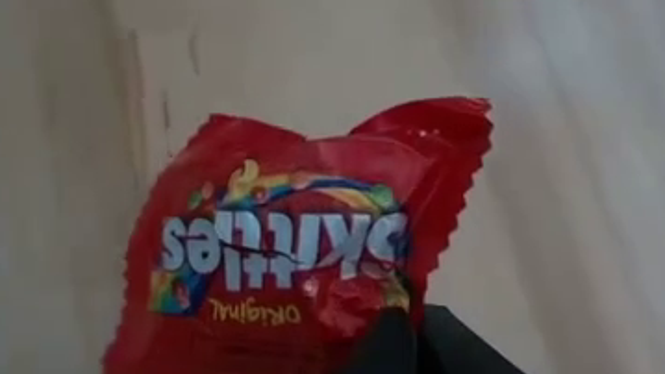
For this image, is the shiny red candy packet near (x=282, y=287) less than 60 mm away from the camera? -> no
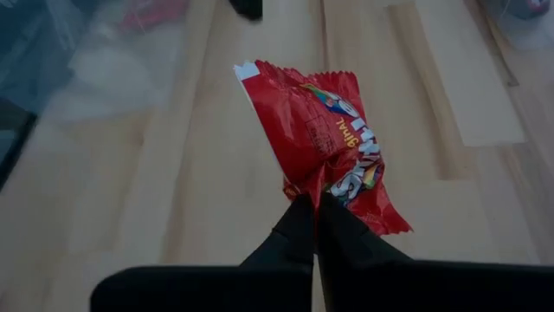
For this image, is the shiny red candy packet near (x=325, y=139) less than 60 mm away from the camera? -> no
